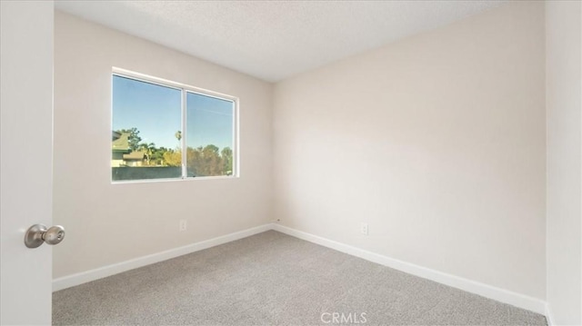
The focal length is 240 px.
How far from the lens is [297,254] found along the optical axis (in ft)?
9.30

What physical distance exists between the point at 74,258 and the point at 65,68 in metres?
1.66

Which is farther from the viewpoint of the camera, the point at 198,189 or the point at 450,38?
the point at 198,189

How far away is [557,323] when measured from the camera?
1486 mm

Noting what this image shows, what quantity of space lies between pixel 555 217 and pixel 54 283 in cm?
380

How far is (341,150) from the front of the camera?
298 centimetres

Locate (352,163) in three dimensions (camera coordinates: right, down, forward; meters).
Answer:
(0.74, 0.01, 2.87)

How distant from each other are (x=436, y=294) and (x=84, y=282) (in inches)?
122

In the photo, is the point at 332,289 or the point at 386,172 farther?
the point at 386,172

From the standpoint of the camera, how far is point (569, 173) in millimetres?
1316

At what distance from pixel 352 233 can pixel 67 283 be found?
2.80 m

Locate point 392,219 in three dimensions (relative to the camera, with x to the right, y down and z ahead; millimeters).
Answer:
(1084, 603, 2525)

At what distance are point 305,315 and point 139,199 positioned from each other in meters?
2.00

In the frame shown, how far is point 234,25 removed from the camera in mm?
2227

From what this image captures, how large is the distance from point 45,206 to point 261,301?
1.66 metres

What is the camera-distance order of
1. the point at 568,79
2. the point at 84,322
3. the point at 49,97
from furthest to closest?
1. the point at 84,322
2. the point at 568,79
3. the point at 49,97

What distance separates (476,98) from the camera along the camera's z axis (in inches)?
79.7

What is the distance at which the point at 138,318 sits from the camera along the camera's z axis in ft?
5.55

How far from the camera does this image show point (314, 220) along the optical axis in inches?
129

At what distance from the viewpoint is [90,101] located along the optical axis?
7.09ft

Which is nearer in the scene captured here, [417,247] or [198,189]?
[417,247]

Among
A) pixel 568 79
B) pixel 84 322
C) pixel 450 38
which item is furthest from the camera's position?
pixel 450 38

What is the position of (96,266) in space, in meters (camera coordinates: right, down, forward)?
(-1.81, 0.97, 2.21)
